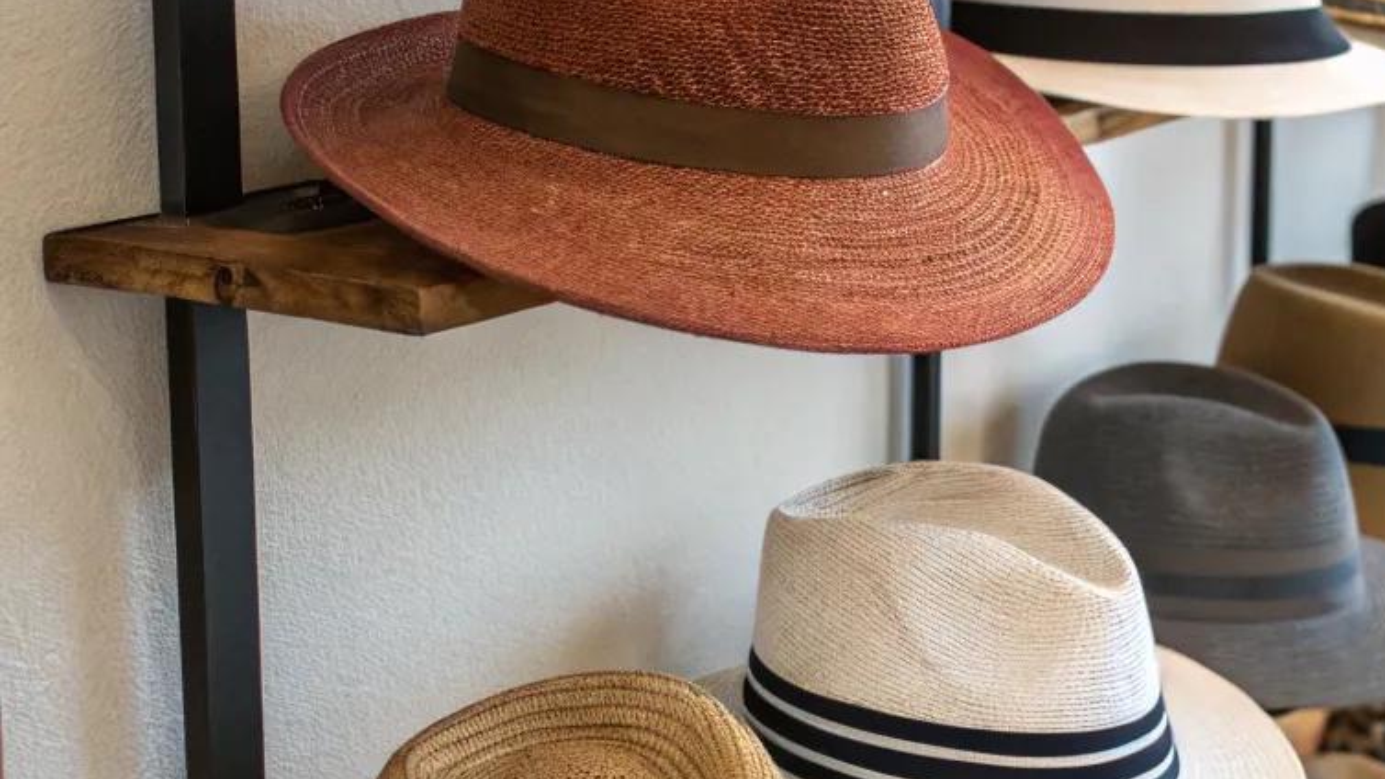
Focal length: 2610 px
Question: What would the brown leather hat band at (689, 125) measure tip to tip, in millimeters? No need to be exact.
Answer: 197 mm

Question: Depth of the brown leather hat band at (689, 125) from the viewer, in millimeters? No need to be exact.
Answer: 1027 mm

